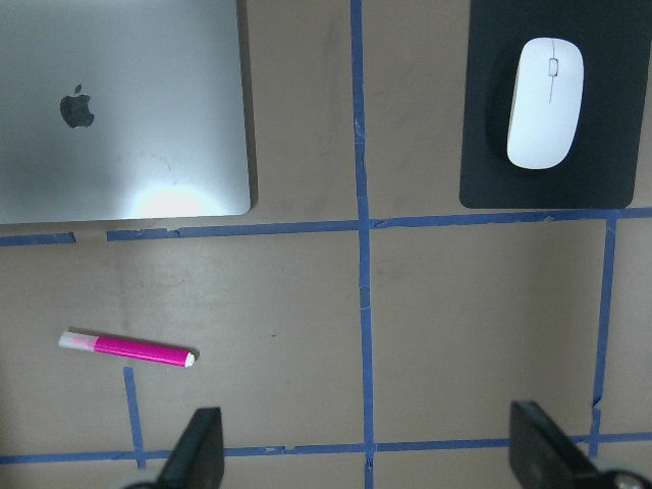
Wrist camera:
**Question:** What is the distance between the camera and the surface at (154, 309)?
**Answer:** 0.476 m

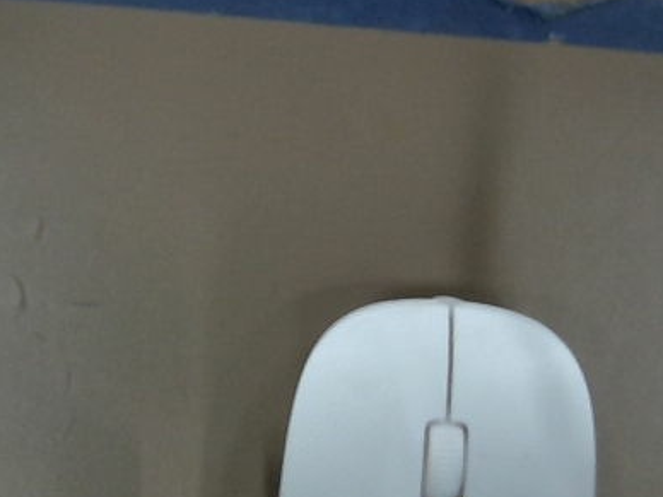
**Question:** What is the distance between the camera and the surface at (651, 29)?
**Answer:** 0.147 m

